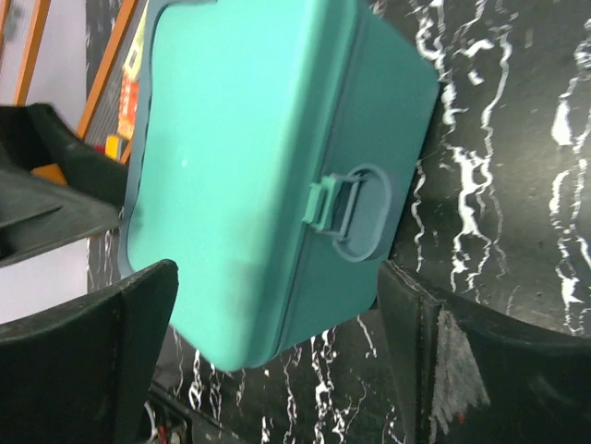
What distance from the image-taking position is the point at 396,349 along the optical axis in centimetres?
12.2

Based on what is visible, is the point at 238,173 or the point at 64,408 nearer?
the point at 64,408

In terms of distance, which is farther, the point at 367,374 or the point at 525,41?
the point at 367,374

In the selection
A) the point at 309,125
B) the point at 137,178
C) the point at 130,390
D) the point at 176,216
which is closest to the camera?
the point at 130,390

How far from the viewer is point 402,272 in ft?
0.41

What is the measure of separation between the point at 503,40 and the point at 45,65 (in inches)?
29.18

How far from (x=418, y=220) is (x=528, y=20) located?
0.480 ft

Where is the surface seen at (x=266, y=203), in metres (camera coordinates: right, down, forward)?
(-0.014, -0.010, 0.175)

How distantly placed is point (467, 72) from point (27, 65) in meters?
0.46

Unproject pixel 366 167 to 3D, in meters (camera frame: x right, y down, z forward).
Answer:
(0.034, -0.028, 0.177)

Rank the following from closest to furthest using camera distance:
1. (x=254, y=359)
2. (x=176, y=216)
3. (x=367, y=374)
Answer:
1. (x=254, y=359)
2. (x=176, y=216)
3. (x=367, y=374)

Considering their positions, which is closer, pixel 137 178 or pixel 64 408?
pixel 64 408

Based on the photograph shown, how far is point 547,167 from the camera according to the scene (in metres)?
0.23

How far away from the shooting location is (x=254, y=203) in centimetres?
17.7

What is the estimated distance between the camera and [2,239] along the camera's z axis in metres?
0.22

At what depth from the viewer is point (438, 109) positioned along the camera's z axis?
10.52 inches

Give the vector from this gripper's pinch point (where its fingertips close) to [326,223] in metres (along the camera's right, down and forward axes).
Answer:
(0.023, -0.018, 0.036)

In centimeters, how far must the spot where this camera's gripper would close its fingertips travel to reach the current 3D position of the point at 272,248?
3.3

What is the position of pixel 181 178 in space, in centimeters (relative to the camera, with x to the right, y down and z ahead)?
(-6.8, -2.8, 21.4)

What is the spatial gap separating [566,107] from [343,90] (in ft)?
0.48

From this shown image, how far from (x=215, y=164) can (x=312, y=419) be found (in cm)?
28.1

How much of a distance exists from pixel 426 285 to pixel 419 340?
1.7 cm

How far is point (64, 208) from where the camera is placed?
22.6 cm

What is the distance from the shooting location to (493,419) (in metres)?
0.07

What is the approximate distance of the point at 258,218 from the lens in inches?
6.98

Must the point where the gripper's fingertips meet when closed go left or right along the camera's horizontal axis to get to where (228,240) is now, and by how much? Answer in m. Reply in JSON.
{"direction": "left", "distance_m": 0.027}

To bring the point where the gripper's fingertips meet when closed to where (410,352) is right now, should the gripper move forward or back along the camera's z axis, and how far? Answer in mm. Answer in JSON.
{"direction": "back", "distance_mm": 40}
